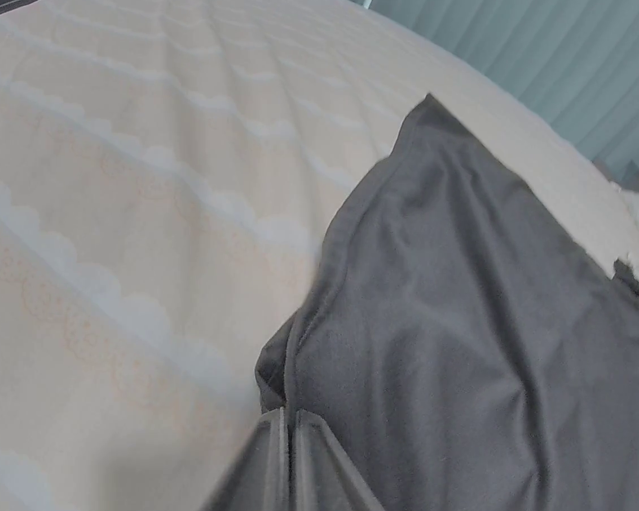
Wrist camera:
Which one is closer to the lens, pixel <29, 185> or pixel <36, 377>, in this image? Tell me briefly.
Pixel <36, 377> sits closer.

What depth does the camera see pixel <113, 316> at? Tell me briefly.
98 mm from the camera.

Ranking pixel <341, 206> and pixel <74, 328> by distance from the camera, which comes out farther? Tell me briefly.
The more distant is pixel <341, 206>.

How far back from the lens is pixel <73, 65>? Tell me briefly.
Somewhere near 178 mm.

